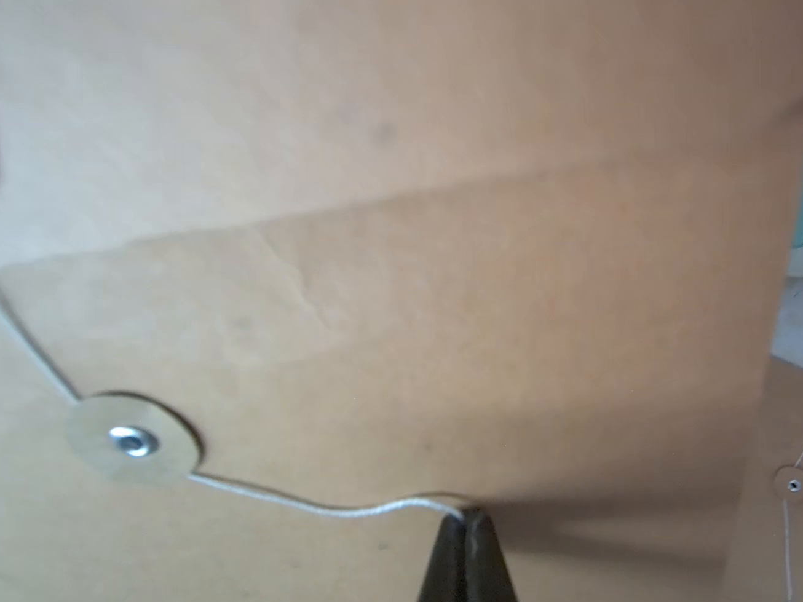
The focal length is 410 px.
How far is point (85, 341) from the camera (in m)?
0.074
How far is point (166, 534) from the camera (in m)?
0.098
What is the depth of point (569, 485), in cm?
8.6
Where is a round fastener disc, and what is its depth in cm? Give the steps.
Location: (130, 439)
Edge pixels: (67, 436), (198, 441)
Span in the image = √((198 − 67)² + (441 − 436)²) = 131 px
Real span ≈ 2.8 cm
Distance from the camera = focal length × real span ÷ span in the image = 410 × 2.8 ÷ 131 = 8.8 cm
